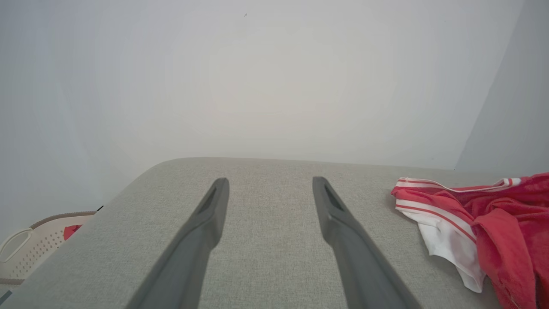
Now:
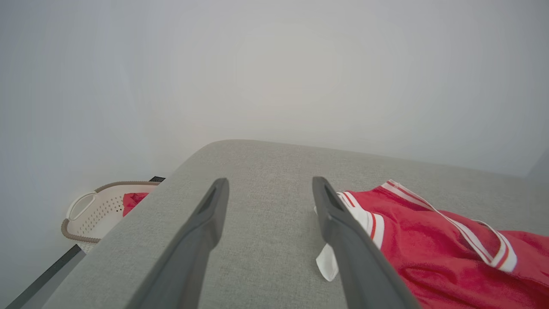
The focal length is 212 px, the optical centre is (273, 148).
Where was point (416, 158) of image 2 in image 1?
[359, 162]
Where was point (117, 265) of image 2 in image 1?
[47, 297]
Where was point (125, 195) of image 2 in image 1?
[66, 228]
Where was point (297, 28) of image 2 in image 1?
[240, 49]
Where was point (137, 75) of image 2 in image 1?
[78, 98]
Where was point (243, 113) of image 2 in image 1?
[195, 132]
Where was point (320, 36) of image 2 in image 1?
[261, 56]
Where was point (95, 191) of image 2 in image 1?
[30, 227]
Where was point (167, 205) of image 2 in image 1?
[105, 230]
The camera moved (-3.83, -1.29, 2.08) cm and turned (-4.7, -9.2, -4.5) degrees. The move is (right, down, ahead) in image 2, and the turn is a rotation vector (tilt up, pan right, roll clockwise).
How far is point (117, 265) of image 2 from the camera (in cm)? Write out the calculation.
Match in image 1: (47, 297)
Lens distortion: too large to triangulate
Estimated depth ≈ 24.8 cm
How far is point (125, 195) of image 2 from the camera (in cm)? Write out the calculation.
Match in image 1: (66, 228)
Lens distortion: too large to triangulate
Estimated depth ≈ 66.7 cm
